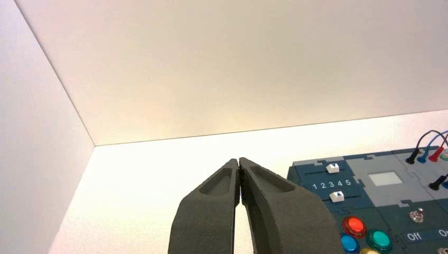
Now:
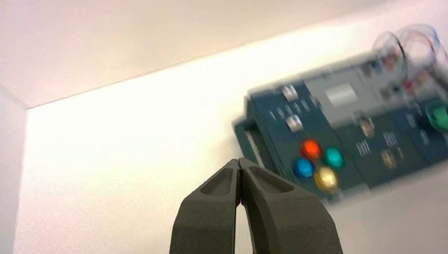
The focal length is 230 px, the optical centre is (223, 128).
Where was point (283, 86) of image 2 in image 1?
[327, 163]
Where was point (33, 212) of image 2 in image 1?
[69, 238]
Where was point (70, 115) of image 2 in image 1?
[127, 157]
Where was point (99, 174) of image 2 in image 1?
[137, 215]
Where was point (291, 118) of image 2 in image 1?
[335, 193]
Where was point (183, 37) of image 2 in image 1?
[238, 110]
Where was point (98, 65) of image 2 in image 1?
[163, 121]
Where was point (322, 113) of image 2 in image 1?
[366, 194]
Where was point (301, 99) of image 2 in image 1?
[346, 179]
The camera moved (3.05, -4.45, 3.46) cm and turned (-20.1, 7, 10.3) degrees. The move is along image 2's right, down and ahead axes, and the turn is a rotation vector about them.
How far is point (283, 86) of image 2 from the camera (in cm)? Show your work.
In image 1: (327, 163)
Lens distortion: small
Corrected for the turn = (327, 163) rotated by (20.1, -7, -10.3) degrees = (294, 66)
Shift in y = 66 - 86 = -20 px
Pixels from centre = 66 - 128 = -62 px
Depth = (focal length × move down - pixels from centre × move ahead) / shift = (230 × (-4.45) - (-62) × 3.46) / (-20) = (-1023.5 - (-214.52)) / (-20) = -808.98 / (-20) = 40.4 cm
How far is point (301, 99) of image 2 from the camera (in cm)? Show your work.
In image 1: (346, 179)
Lens distortion: small
Corrected for the turn = (346, 179) rotated by (20.1, -7, -10.3) degrees = (311, 78)
Shift in y = 78 - 99 = -21 px
Pixels from centre = 78 - 128 = -50 px
Depth = (focal length × move down - pixels from centre × move ahead) / shift = (230 × (-4.45) - (-50) × 3.46) / (-21) = (-1023.5 - (-173)) / (-21) = -850.5 / (-21) = 40.5 cm
